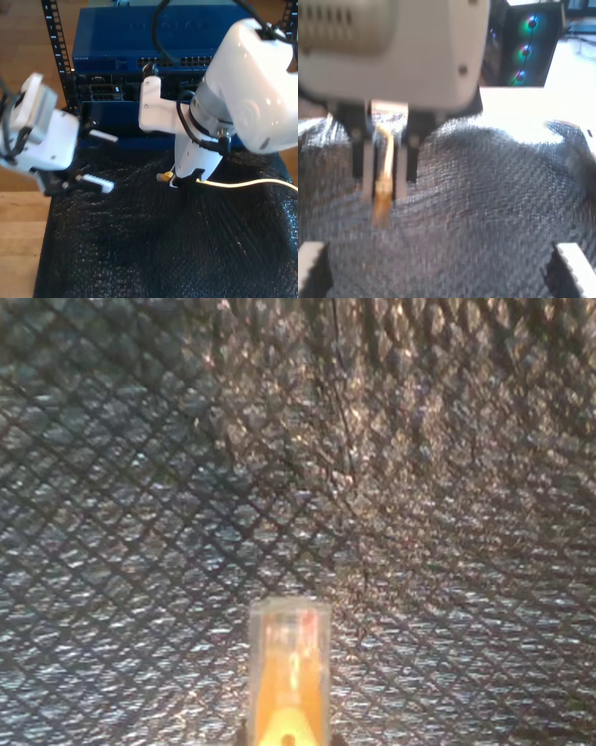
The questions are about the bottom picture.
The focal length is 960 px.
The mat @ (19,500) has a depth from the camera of 313 mm.
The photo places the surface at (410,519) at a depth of 329 mm.
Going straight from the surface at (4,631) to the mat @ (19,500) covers 44 mm.
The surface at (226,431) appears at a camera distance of 319 mm.
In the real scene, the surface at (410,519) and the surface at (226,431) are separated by 70 mm, point to point.
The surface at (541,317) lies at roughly 326 mm from the camera.
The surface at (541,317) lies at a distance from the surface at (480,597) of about 96 mm.
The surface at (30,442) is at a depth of 312 mm.
